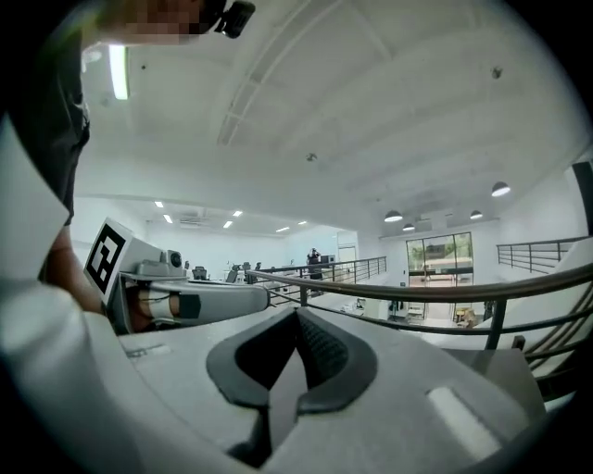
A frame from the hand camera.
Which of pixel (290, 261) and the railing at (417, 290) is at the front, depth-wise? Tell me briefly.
Should be the railing at (417, 290).
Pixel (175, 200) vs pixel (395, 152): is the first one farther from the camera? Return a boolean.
false
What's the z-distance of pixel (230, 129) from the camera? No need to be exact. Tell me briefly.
It's about 1.9 metres away.
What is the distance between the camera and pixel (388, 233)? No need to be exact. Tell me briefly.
About 6.4 metres.
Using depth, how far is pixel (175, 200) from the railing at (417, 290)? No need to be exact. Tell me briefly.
It comes to 3.1 metres.
